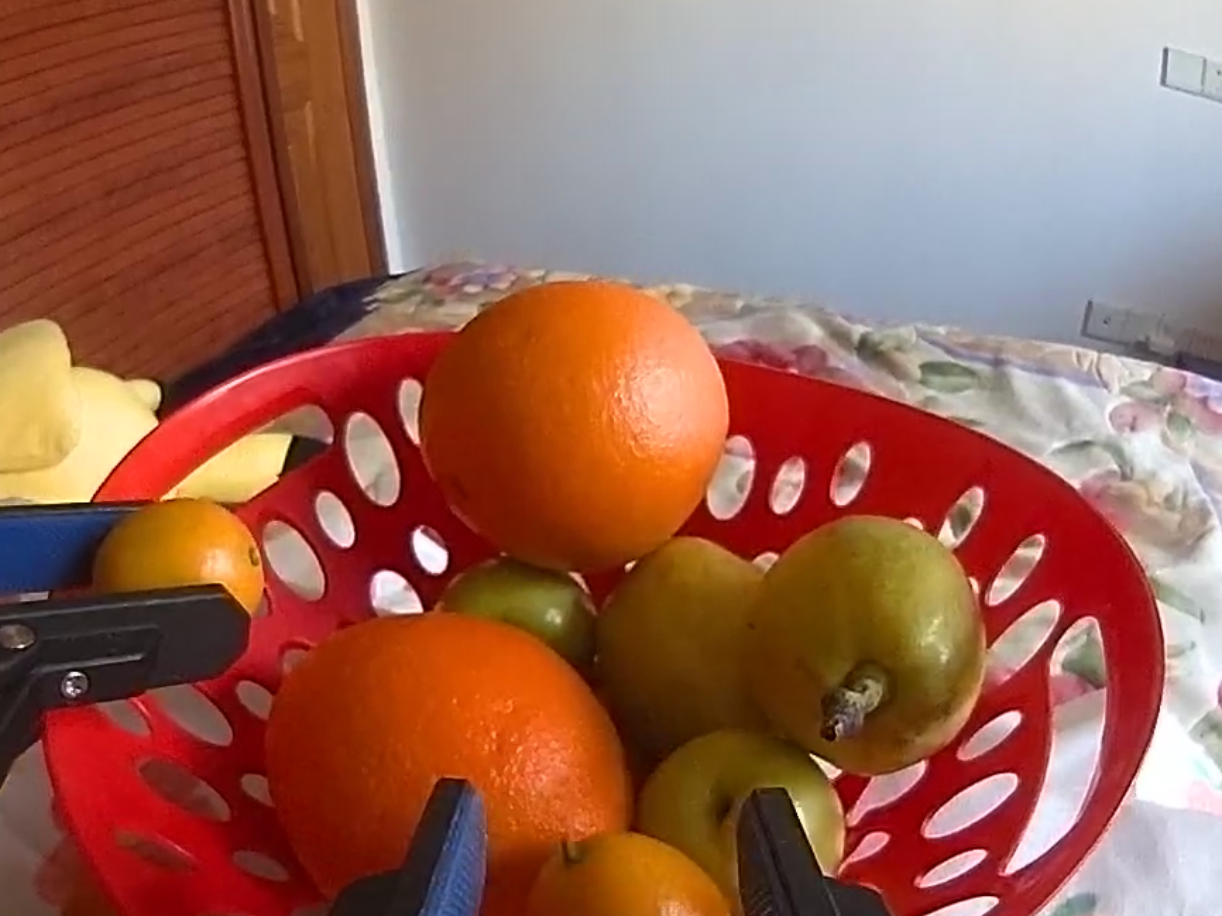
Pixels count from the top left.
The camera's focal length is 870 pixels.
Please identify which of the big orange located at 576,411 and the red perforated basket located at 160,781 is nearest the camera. It's the red perforated basket.
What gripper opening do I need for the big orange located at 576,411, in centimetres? Probably around 7.6 centimetres.
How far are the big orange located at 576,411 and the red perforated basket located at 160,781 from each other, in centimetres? Straight line: 13.0 centimetres.
